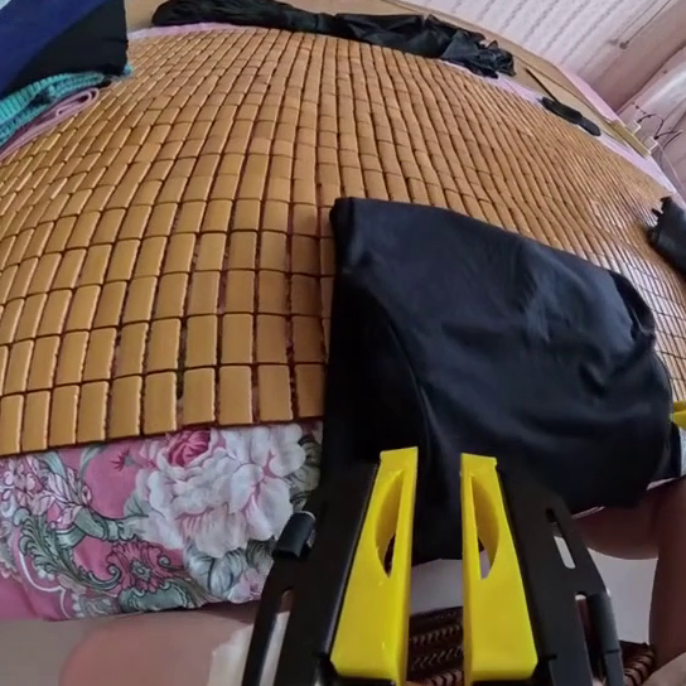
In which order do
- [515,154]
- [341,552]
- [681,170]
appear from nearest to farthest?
[341,552]
[515,154]
[681,170]

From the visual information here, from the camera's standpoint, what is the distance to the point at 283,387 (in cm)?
24.2

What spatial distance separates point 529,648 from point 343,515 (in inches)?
2.22

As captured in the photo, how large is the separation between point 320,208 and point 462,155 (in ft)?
0.907

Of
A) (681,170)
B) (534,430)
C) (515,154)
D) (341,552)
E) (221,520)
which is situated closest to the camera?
(341,552)

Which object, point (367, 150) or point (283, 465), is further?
point (367, 150)

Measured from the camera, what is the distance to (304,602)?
0.062 meters

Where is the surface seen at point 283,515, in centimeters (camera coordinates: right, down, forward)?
(-4.2, 10.3, 20.5)

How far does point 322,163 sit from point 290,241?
13.1 cm

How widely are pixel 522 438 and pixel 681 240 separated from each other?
27.71 inches

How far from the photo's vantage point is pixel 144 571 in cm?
18.3

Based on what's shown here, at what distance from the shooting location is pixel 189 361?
0.785 ft

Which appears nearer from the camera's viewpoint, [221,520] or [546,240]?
[221,520]

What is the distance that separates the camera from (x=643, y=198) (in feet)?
2.362

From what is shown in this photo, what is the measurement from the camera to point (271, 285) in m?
0.283

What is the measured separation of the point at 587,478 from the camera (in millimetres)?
260

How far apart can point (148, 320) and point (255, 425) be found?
0.113 metres

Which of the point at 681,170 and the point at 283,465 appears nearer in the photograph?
the point at 283,465

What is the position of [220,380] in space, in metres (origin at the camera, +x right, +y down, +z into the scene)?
(-0.082, 0.021, 0.235)

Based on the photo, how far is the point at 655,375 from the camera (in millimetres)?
300

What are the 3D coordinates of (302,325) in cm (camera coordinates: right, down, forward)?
(-3.0, -1.3, 27.2)

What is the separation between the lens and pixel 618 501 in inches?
10.91

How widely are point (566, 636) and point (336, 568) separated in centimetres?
5.3
